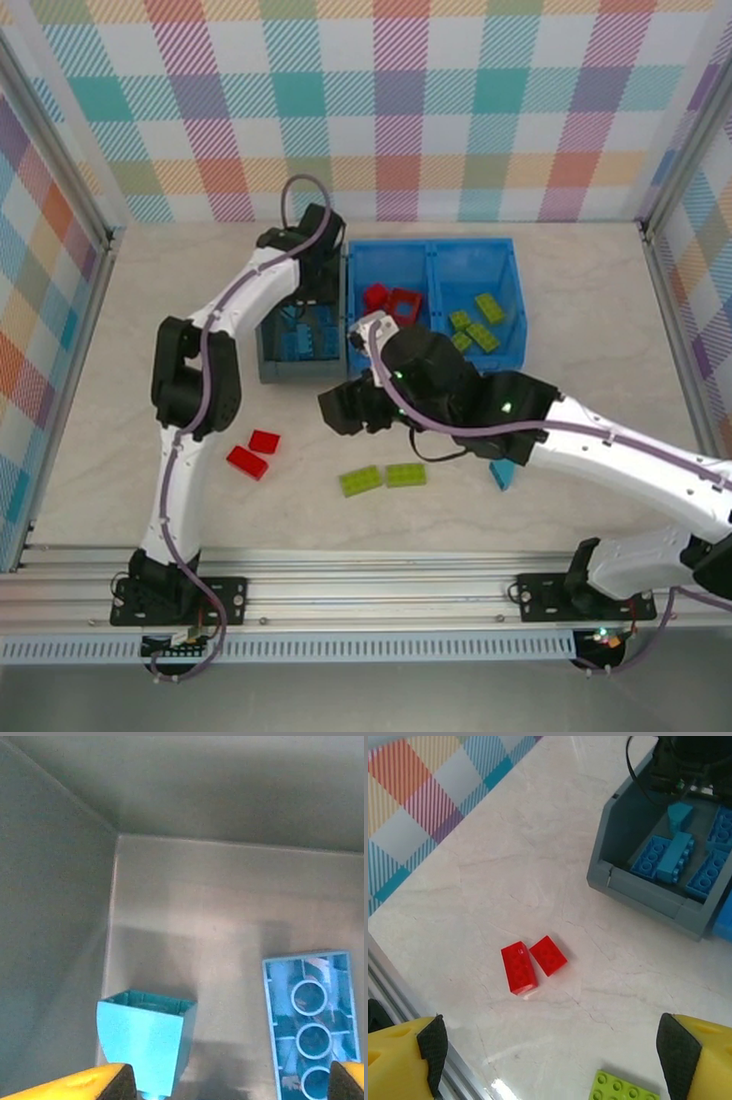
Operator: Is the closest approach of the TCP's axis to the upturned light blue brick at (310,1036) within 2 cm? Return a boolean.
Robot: False
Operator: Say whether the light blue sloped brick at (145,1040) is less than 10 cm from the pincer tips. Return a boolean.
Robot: True
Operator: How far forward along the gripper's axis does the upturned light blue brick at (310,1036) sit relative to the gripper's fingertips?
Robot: 4.2 cm
